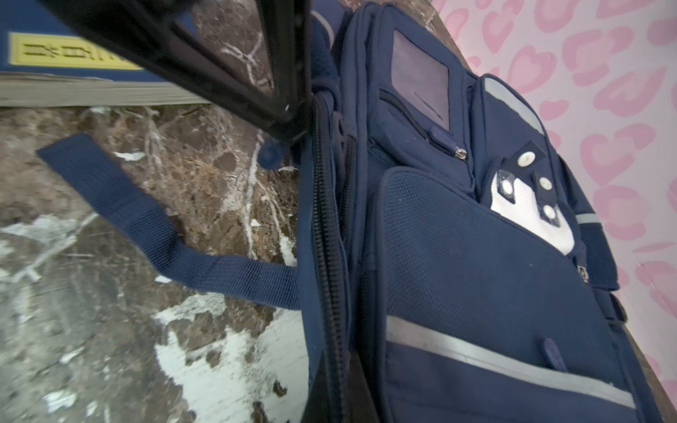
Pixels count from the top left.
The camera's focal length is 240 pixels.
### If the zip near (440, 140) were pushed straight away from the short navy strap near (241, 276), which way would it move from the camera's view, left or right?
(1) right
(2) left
(1) right

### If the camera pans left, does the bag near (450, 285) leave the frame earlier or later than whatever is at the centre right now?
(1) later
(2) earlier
(2) earlier

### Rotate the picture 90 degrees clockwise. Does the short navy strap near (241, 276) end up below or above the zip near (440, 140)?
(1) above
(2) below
(1) above

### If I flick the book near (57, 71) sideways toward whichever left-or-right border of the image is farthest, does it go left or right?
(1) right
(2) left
(1) right

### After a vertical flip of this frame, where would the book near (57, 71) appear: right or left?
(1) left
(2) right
(1) left

